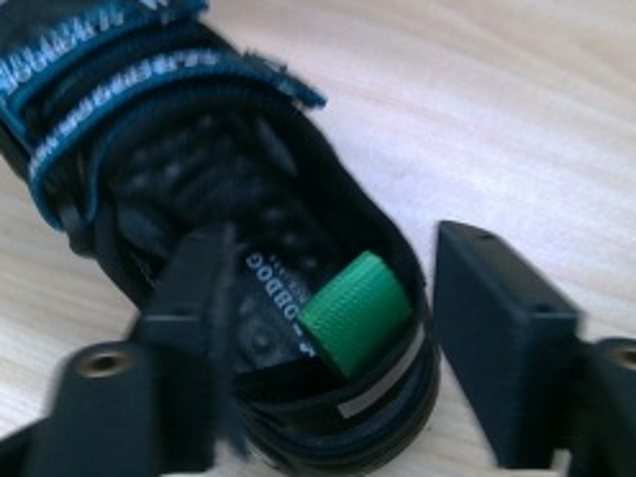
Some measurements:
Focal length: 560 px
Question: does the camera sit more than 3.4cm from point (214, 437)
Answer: yes

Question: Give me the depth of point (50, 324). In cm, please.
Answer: 18.8cm

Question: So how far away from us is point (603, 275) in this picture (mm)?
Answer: 205mm

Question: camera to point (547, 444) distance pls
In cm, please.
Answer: 7.7cm

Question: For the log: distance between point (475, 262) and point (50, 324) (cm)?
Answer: 15.7cm

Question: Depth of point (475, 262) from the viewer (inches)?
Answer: 3.4in

